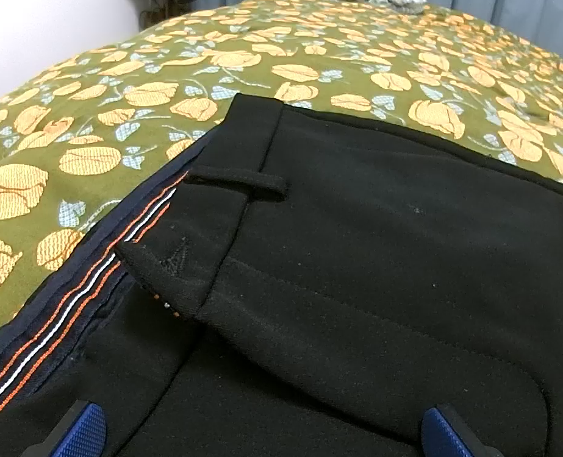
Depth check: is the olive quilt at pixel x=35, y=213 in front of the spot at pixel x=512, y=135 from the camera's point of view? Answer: Yes
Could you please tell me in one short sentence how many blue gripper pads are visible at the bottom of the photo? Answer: There are two blue gripper pads.
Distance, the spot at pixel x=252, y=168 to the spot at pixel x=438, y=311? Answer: 0.107 meters
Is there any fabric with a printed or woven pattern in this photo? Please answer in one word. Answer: Yes
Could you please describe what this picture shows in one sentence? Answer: A black garment that looks like a pair of trousers, with a striped inner waistband, lies on an olive green bedspread with yellow flowers, while two blue-padded gripper tips show at the bottom edge.
